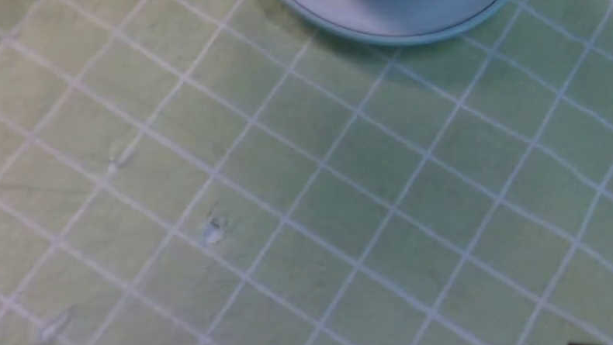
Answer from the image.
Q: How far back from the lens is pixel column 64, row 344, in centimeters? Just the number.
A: 35.8
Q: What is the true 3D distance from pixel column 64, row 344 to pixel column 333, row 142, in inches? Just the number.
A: 7.2
